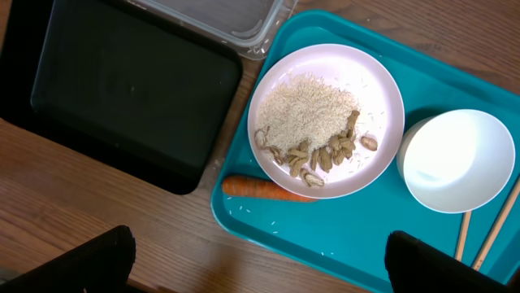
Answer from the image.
[request] If the rice at (x=305, y=108) and the plate at (x=349, y=69) were moved into a crowded drawer, which would need the larger clear patch, the plate at (x=349, y=69) or the rice at (x=305, y=108)?
[reply] the plate
[request] If the plate at (x=349, y=69) rested centered on top of the rice at (x=305, y=108), would it hide the rice at (x=305, y=108) from a camera looking straight down?
[reply] yes
